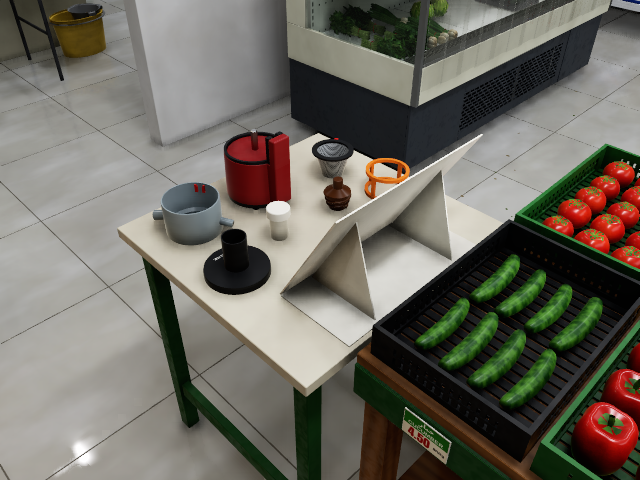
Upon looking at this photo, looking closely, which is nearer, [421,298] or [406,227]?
[421,298]

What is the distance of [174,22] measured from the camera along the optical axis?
114.21 inches

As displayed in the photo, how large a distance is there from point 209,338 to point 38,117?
2.141 meters

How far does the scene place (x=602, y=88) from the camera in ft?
12.424

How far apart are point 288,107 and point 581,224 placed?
253.6 centimetres

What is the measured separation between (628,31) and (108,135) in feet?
13.119

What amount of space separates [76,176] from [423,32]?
1.816 m

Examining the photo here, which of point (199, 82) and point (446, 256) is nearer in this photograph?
point (446, 256)

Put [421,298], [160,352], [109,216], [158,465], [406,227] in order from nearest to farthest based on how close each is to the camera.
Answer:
[421,298] → [406,227] → [158,465] → [160,352] → [109,216]

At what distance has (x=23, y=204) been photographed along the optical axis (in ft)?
9.067

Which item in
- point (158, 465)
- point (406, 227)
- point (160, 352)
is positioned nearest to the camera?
point (406, 227)

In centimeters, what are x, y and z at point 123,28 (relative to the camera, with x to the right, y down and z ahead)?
(-156.3, -168.3, 467.1)

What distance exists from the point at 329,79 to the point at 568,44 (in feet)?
5.436

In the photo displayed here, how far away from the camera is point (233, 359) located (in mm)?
2032

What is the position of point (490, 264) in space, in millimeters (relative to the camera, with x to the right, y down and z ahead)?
(352, 51, 1211)

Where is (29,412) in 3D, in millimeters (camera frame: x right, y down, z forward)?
(-922, 547, 1862)

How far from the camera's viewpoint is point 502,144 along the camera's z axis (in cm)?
321.3

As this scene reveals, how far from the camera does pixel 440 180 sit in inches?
46.87

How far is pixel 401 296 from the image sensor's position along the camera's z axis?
3.880 ft

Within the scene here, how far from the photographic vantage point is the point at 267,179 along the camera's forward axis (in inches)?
54.14

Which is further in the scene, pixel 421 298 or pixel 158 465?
pixel 158 465

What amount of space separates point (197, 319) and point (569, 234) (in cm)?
139.8

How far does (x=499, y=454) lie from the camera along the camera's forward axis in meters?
0.879
